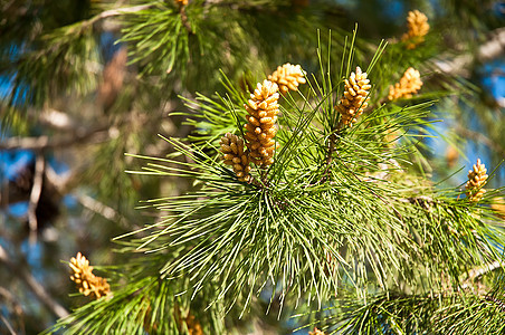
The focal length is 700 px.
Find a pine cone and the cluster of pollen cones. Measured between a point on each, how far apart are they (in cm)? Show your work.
Pine cone: pixel (261, 123), depth ≈ 26.2 cm
Cluster of pollen cones: pixel (260, 123), depth ≈ 26.2 cm
Offset in the image plane ≈ 0.0 cm
Depth offset = 26.2 - 26.2 = 0.0 cm
Distance = sqrt(offset in the image plane^2 + depth offset^2) = sqrt(0.0^2 + 0.0^2) = 0.0 cm
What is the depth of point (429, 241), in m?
0.310
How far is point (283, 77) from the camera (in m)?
0.309
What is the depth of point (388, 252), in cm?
29.0
